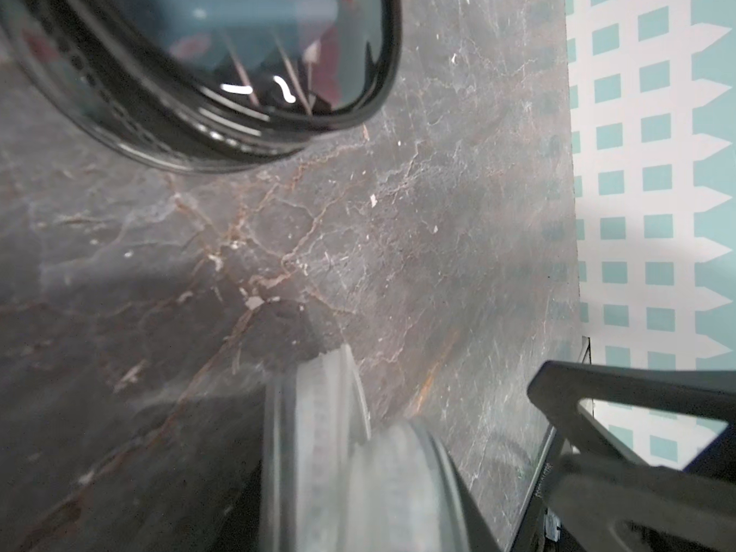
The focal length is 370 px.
Input: What's the depth to the spot at pixel column 65, row 280 (mm)? A rough figure will do. Use a full sentence.
Output: From the look of it, the spot at pixel column 65, row 280 is 67 mm from the camera.
Input: From where the camera sits, does the spot at pixel column 92, row 130 lie nearer than the spot at pixel column 625, row 117? Return a boolean.
Output: true
Input: Depth reading at the spot at pixel column 121, row 117 (mm)? A rough figure will do. Use a full sentence.
Output: The z-distance from the camera to the spot at pixel column 121, row 117 is 63 mm.
Input: Which one is more in the foreground, the spot at pixel column 275, row 94 or the spot at pixel column 446, row 362? Use a full sentence.
Output: Out of the spot at pixel column 275, row 94 and the spot at pixel column 446, row 362, closest to the camera is the spot at pixel column 275, row 94.
Input: What's the distance to the spot at pixel column 1, row 258 from the camera position (mm)? A rough figure will do. Use a full sentence.
Output: From the lens, the spot at pixel column 1, row 258 is about 60 mm away.
Input: Between the spot at pixel column 65, row 280 and the spot at pixel column 92, row 130, what's the distance (mm)? A rough figure will do. Use a full sentence.
Output: distance from the spot at pixel column 65, row 280 to the spot at pixel column 92, row 130 is roughly 28 mm
